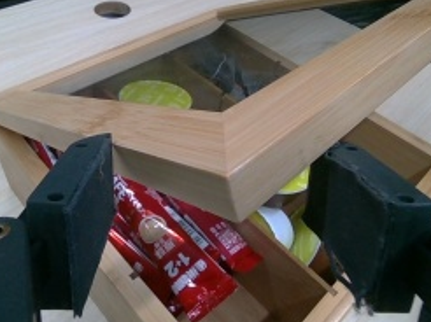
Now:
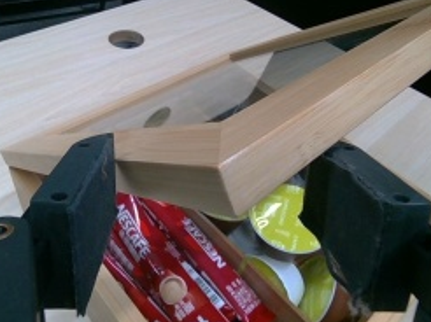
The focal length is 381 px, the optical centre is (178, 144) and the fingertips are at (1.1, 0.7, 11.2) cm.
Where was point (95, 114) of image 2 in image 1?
[78, 68]
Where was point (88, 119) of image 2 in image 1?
[71, 74]
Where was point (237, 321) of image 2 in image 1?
[221, 260]
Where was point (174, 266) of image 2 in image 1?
[154, 207]
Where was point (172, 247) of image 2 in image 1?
[154, 191]
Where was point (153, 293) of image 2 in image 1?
[133, 235]
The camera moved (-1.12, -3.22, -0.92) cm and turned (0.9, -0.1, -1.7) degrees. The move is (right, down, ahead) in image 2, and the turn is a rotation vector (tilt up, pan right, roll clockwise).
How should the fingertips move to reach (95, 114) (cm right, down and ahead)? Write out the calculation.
Same point in image 1: (78, 68)
Lens distortion: small
Without the rotation = (78, 68) rotated by (-0.9, 0.1, 1.7) degrees = (81, 71)
Parallax in y = 71 - 114 = -43 px
Pixels from centre = 71 - 144 = -73 px
Depth = (focal length * move down - pixels from centre * move ahead) / parallax = (381 * (-3.22) - (-73) * (-0.92)) / (-43) = (-1226.82 - 67.16) / (-43) = -1293.98 / (-43) = 30.1 cm
Right of the camera = (x - centre x) * depth / focal length = (95 - 178) * 30.1 / 381 = -6.6 cm
Down from the camera = (y - centre y) * depth / focal length = (114 - 144) * 30.1 / 381 = -2.4 cm
From the fingertips = (right, down, depth) - fingertips = (-6.6, -2.4, 30.1) - (1.1, 0.7, 11.2) = (-7.7, -3.1, 18.9) cm
Would the fingertips close on that exact spot? no
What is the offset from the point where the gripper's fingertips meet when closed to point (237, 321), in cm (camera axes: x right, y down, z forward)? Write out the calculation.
Same point in image 1: (221, 260)
Lens distortion: small
Without the rotation = (221, 260) rotated by (-0.9, 0.1, 1.7) degrees = (218, 268)
Parallax in y = 268 - 321 = -53 px
Pixels from centre = 268 - 144 = 124 px
Depth = (focal length * move down - pixels from centre * move ahead) / parallax = (381 * (-3.22) - 124 * (-0.92)) / (-53) = (-1226.82 - (-114.08)) / (-53) = -1112.74 / (-53) = 21.0 cm
Right of the camera = (x - centre x) * depth / focal length = (237 - 178) * 21.0 / 381 = 3.3 cm
Down from the camera = (y - centre y) * depth / focal length = (321 - 144) * 21.0 / 381 = 9.8 cm
From the fingertips = (right, down, depth) - fingertips = (3.3, 9.8, 21.0) - (1.1, 0.7, 11.2) = (2.2, 9.1, 9.8) cm
Would the fingertips close on that exact spot? no
